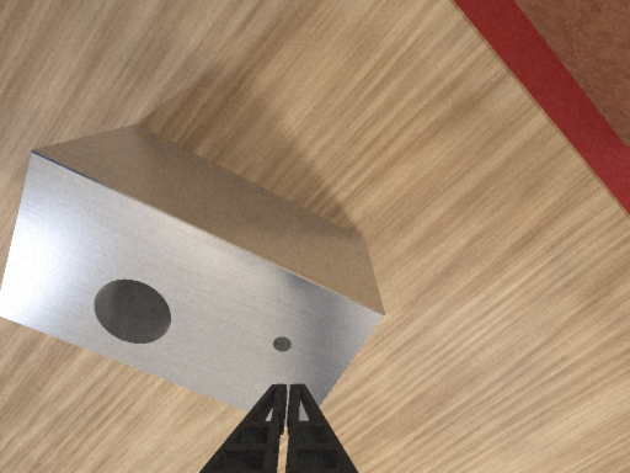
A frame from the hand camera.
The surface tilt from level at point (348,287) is 90 deg.
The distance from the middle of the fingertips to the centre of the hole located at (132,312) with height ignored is 5.9 cm.
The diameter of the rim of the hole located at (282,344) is 0.7 cm.
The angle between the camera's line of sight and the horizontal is 67 deg.
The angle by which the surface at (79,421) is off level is 0 deg.
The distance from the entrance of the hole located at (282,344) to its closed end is 0.5 cm.
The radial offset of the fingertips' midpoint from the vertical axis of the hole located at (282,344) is 0.9 cm.
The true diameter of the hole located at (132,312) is 2.8 cm.
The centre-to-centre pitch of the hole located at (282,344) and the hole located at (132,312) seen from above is 5.6 cm.
